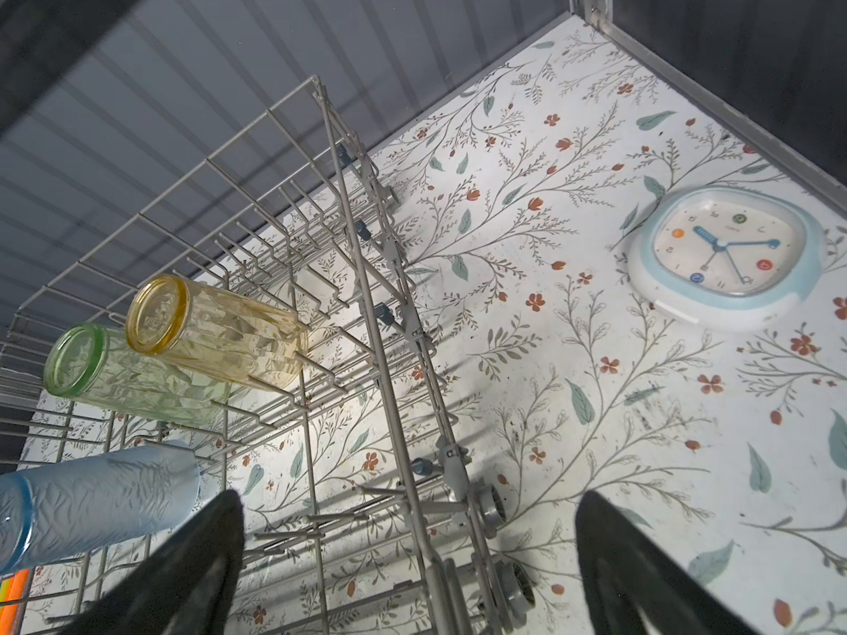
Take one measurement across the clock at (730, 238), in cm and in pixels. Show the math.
True size ≈ 9.7 cm
Edges: (707, 327), (744, 190)
Apparent size = √((744 - 707)² + (327 - 190)²) = 142 px
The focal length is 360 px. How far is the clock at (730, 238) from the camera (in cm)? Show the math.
Depth = focal length × true size / apparent size = 360 × 9.7 / 142 = 24.6 cm
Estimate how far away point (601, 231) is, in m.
0.334
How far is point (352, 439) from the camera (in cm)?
36.6
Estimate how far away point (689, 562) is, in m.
0.224
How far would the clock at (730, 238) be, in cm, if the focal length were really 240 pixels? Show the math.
Depth = focal length × true size / apparent size = 240 × 9.7 / 142 = 16.4 cm
